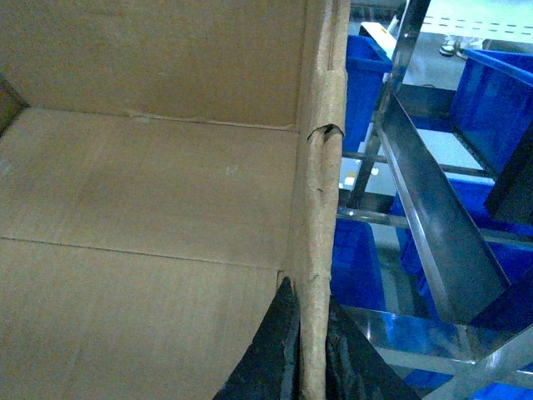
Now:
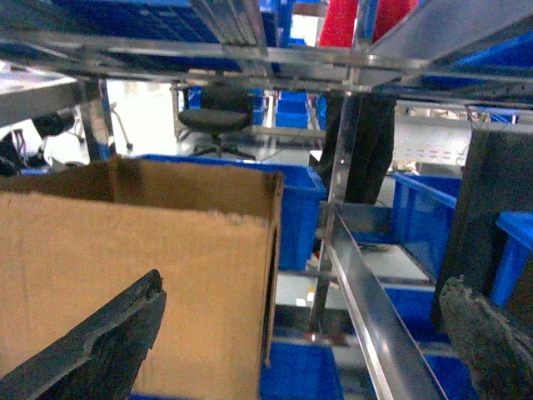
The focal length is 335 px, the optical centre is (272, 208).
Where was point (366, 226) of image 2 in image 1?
[421, 110]
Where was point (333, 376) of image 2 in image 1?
[370, 250]
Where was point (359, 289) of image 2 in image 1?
[411, 171]
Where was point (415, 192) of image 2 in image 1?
[490, 72]
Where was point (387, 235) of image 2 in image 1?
[443, 122]
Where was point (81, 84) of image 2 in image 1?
out of view
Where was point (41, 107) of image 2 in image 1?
out of view
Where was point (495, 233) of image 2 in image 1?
out of view
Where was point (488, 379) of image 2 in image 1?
on the gripper
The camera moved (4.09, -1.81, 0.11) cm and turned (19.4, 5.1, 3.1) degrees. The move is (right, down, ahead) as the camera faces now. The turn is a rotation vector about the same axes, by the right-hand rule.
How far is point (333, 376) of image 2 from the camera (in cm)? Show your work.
Match in image 1: (370, 250)
Lens distortion: small
Corrected for the turn = (370, 250) rotated by (-19.4, -5.1, -3.1) degrees = (352, 367)
Shift in x = 352 - 333 = 19 px
Pixels from centre = 352 - 272 = 80 px
Depth = (focal length * move right - pixels from centre * move ahead) / shift = (335 * 4.09 - 80 * 0.11) / 19 = (1370.15 - 8.8) / 19 = 1361.35 / 19 = 71.6 cm
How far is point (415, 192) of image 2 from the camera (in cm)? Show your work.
Match in image 1: (490, 72)
Lens distortion: small
Corrected for the turn = (490, 72) rotated by (-19.4, -5.1, -3.1) degrees = (432, 186)
Shift in x = 432 - 415 = 17 px
Pixels from centre = 432 - 272 = 160 px
Depth = (focal length * move right - pixels from centre * move ahead) / shift = (335 * 4.09 - 160 * 0.11) / 17 = (1370.15 - 17.6) / 17 = 1352.55 / 17 = 79.6 cm
